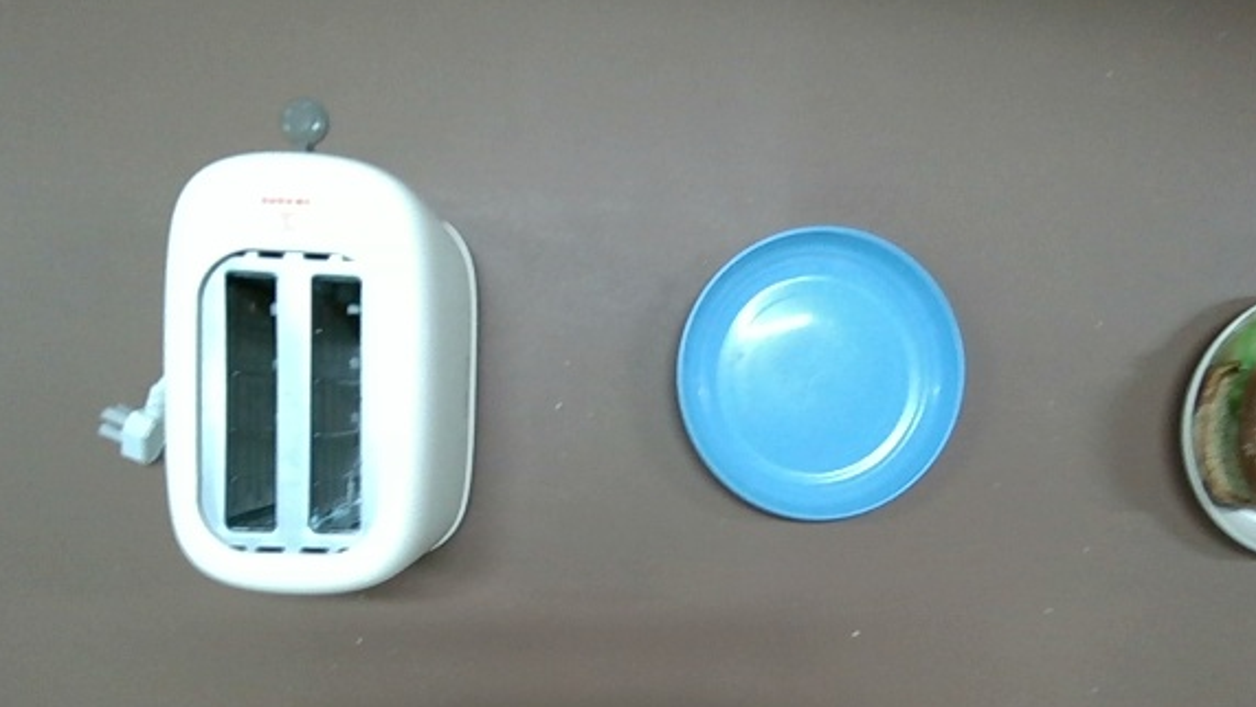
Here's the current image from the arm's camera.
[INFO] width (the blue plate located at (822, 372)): 7.8 inches
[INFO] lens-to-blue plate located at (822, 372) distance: 23.4 inches
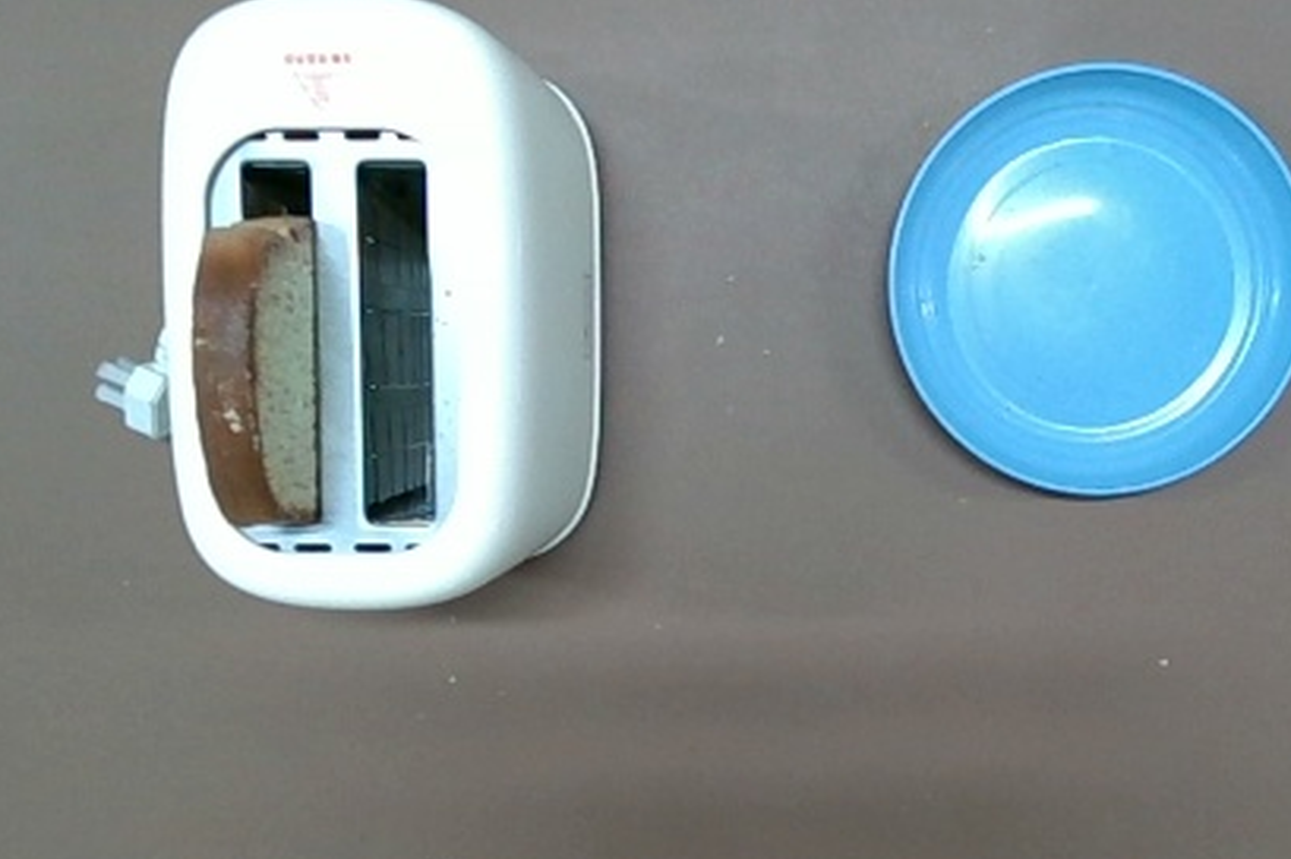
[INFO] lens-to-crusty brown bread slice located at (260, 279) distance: 15.3 inches
